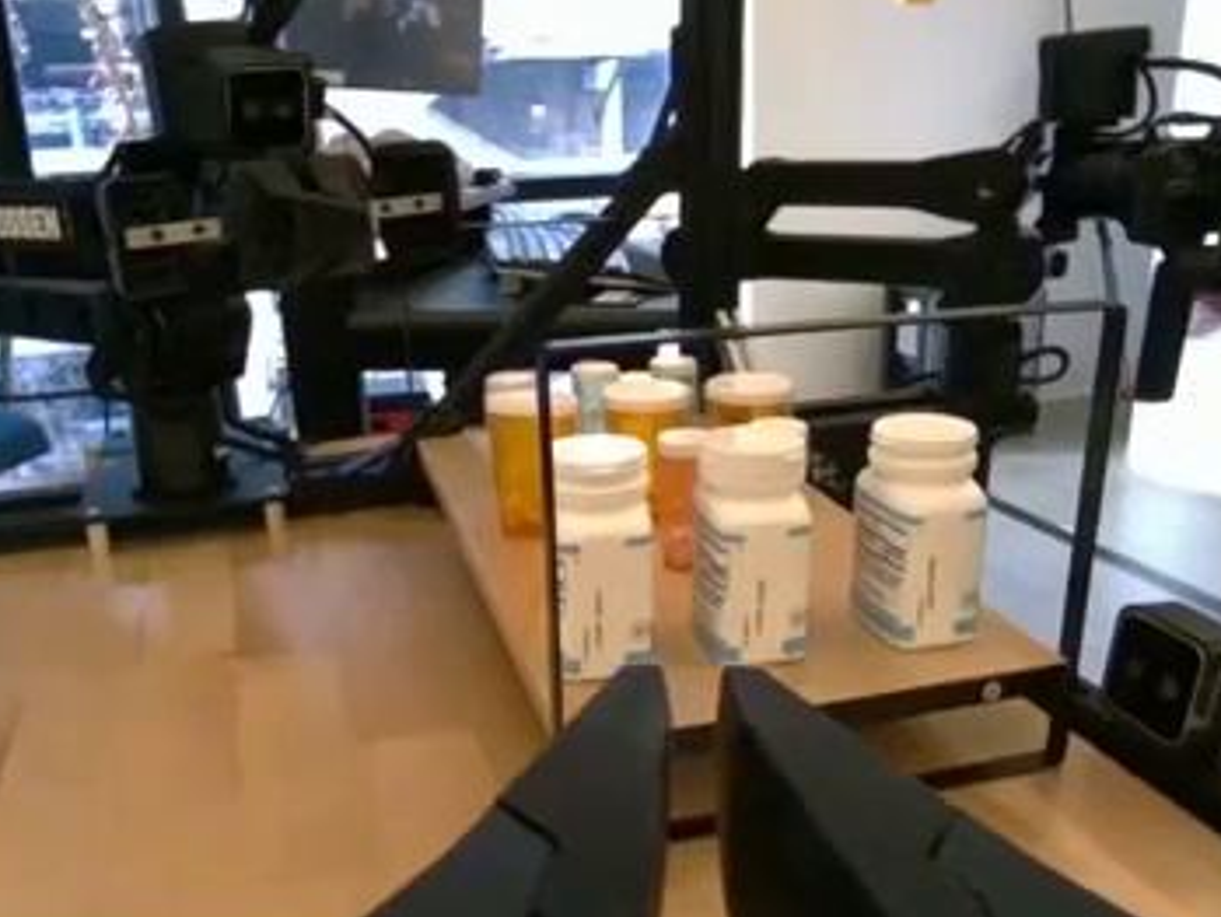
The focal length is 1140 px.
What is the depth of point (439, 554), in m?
0.668
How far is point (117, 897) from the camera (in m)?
0.383
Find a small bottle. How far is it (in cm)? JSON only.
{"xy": [757, 523], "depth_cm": 41.3}
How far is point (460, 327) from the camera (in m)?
1.126
